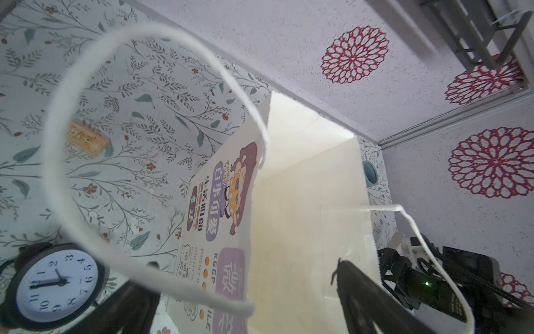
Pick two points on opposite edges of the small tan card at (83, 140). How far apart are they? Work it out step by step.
Physical size: about 3.0 cm
Edges: (79, 147), (90, 130)
Size in the image = sqrt((90 - 79)^2 + (147 - 130)^2) = 20 px
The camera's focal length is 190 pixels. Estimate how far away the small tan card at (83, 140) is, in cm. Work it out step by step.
Depth = focal length * physical size / size in the image = 190 * 3.0 / 20 = 28.5 cm
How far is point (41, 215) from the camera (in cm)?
25.8
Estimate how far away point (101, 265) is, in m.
0.244
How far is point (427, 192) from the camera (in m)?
0.696
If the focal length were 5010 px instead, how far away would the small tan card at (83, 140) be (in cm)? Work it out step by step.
Depth = focal length * physical size / size in the image = 5010 * 3.0 / 20 = 751.5 cm
